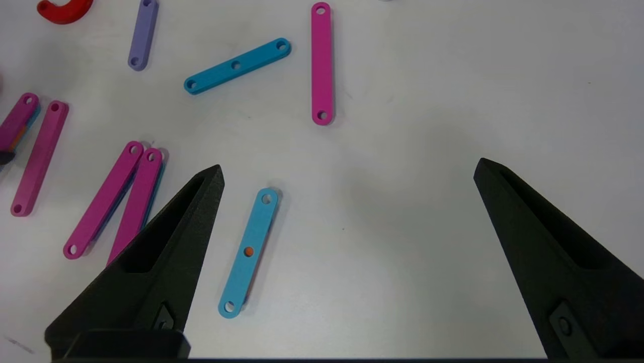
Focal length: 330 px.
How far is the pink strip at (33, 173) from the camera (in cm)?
34.4
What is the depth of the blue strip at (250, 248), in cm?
28.9
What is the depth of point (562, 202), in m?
0.285
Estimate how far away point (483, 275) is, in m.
0.281
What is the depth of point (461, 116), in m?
0.309
